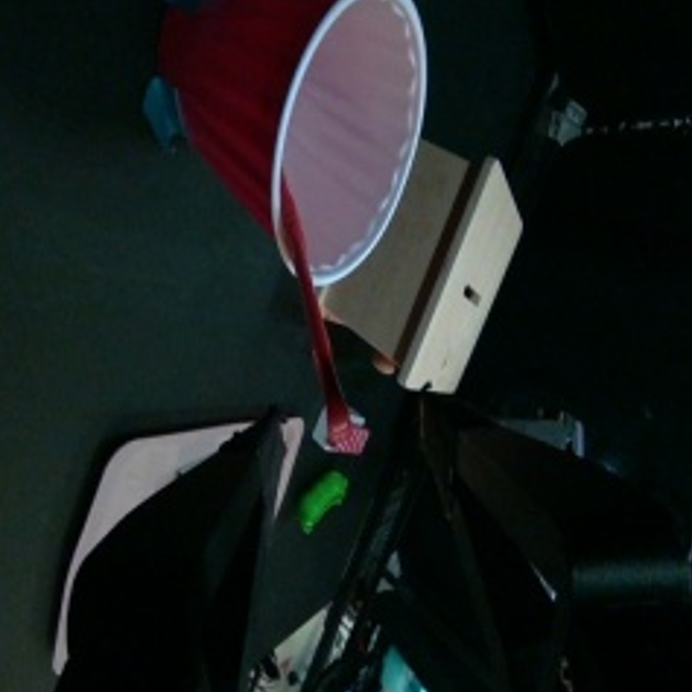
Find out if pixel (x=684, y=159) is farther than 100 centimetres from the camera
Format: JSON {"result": false}
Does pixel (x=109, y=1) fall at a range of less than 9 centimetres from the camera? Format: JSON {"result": false}
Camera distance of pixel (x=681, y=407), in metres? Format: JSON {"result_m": 0.71}
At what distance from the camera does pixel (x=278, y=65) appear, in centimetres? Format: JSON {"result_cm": 16}
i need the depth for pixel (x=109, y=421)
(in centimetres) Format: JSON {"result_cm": 28}
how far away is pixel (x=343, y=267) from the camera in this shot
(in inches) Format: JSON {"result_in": 9}
